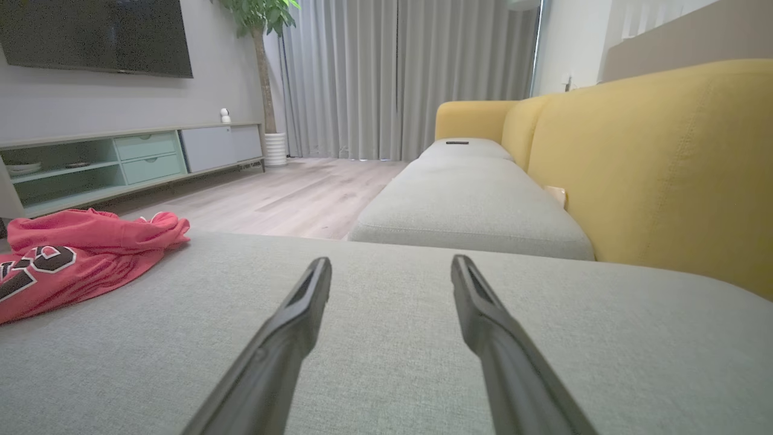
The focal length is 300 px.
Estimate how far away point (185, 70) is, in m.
2.442
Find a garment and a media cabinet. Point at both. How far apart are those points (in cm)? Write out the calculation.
Garment: at (79, 257), depth ≈ 34.6 cm
Media cabinet: at (121, 159), depth ≈ 180.2 cm
Offset across the image ≈ 138.7 cm
Depth offset = 180.2 - 34.6 = 145.6 cm
Distance = sqrt(offset across the image^2 + depth offset^2) = sqrt(138.7^2 + 145.6^2) = 201.1 cm
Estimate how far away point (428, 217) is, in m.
0.710
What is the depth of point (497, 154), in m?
1.712
